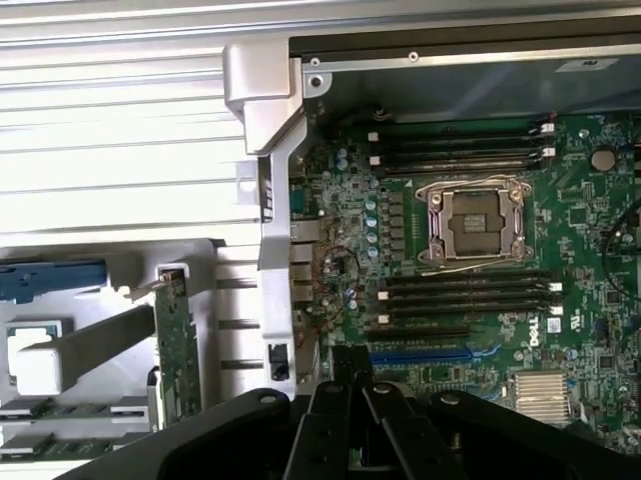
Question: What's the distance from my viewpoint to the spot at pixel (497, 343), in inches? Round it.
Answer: 14 in

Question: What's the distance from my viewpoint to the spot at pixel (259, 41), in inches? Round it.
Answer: 8 in

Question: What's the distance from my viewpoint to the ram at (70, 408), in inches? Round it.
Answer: 15 in

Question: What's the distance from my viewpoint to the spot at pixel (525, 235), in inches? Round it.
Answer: 14 in

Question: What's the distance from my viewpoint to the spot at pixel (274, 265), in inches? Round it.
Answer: 8 in

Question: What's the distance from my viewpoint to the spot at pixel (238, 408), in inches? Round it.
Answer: 4 in

